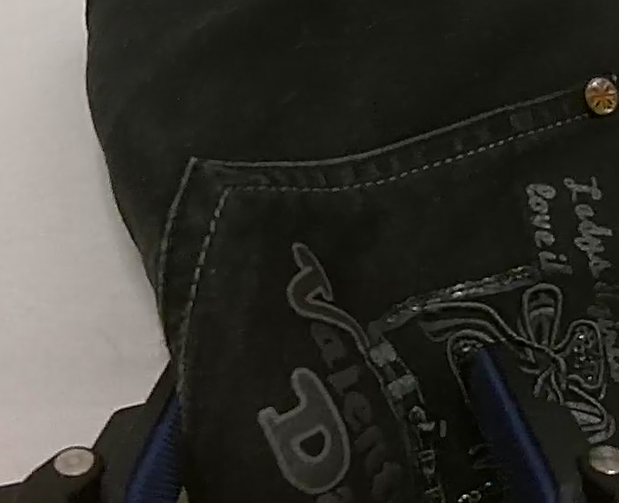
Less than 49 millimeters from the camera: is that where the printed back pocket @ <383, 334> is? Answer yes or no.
No

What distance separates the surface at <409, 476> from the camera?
Around 109 millimeters.

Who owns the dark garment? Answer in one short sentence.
I can't tell from the photo who owns it.

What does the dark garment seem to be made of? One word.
Denim

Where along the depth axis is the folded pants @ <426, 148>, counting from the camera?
Estimated at 133 millimeters.

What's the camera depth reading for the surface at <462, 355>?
Its depth is about 118 millimeters.

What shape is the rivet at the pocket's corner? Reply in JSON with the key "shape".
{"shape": "round"}

